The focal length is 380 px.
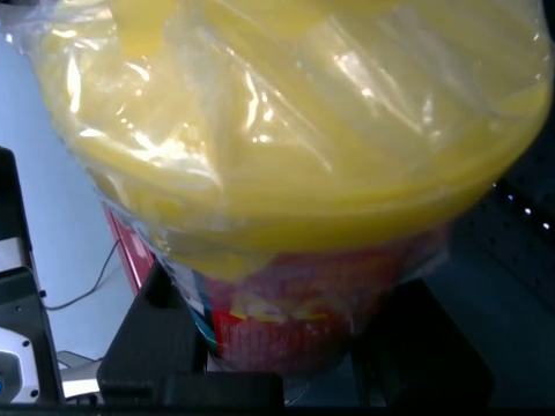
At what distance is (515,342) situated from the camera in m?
0.321

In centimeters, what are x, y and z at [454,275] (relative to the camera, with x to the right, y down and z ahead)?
(15.9, 6.1, 35.5)

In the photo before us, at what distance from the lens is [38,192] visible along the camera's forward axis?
1.325 meters

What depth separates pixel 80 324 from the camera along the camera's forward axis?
1066 millimetres

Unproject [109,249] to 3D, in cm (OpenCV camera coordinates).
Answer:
(-56.1, 13.7, 121.3)

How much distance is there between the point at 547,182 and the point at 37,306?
1.597 ft

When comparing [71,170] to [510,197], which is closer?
[510,197]

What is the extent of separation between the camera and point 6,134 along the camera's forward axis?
148.1cm

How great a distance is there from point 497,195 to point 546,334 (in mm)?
115

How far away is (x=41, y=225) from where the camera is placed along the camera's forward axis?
4.085 ft

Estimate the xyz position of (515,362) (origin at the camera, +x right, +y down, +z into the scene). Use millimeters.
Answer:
(188, 123, 317)

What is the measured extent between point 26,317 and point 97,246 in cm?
90.2

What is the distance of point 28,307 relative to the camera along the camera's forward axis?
1.256 ft

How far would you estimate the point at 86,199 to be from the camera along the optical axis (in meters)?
1.323

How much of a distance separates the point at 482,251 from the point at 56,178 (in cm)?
144.8

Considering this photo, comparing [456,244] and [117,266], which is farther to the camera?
[117,266]

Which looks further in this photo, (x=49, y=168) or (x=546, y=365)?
(x=49, y=168)

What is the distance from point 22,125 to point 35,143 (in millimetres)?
143

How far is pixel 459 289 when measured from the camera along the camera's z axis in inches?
13.75

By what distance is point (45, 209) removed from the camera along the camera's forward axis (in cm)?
128.5
